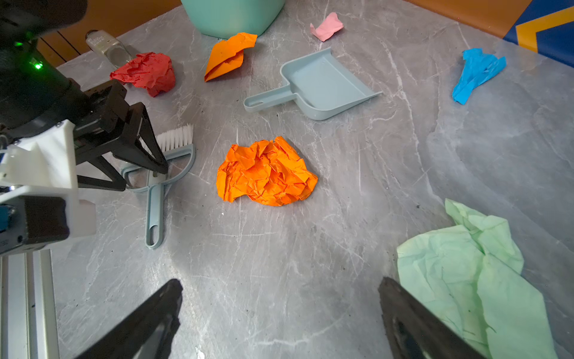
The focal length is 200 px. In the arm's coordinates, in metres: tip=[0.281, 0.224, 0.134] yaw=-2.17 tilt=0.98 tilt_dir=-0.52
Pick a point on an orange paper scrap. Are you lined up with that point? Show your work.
Orange paper scrap: pixel (262, 171)
Spot straight below the gripper: (292, 291)
Offset right in the picture ≈ -0.032 m
Offset up in the picture ≈ 0.121 m
Picture right, in the arm's axes = (cos(yaw), sin(yaw)) = (cos(-2.17), sin(-2.17)) = (-0.564, -0.826)
Picture up, in the arm's axes = (-sin(yaw), cos(yaw)) = (0.826, -0.564)
Move = offset right × picture right + offset up × picture up = -0.032 × (-0.564, -0.826) + 0.121 × (0.826, -0.564) = (0.118, -0.042) m
Target = tip + move = (0.281, 0.224) + (0.118, -0.042) = (0.399, 0.182) m
Length of the move = √(0.118² + (-0.042)²) = 0.125 m
Lined up (within 0.02 m)? 0.125 ≥ 0.02, so no
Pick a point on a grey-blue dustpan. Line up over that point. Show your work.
Grey-blue dustpan: pixel (326, 90)
Spot straight below the gripper: (292, 291)
Offset right in the picture ≈ 0.062 m
Offset up in the picture ≈ 0.258 m
Picture right, in the arm's axes = (cos(yaw), sin(yaw)) = (cos(-2.17), sin(-2.17)) = (-0.564, -0.826)
Picture up, in the arm's axes = (-sin(yaw), cos(yaw)) = (0.826, -0.564)
Move = offset right × picture right + offset up × picture up = 0.062 × (-0.564, -0.826) + 0.258 × (0.826, -0.564) = (0.178, -0.197) m
Target = tip + move = (0.281, 0.224) + (0.178, -0.197) = (0.459, 0.027) m
Length of the move = √(0.178² + (-0.197)²) = 0.266 m
Lined up before the move (within 0.02 m)? 0.266 ≥ 0.02, so no
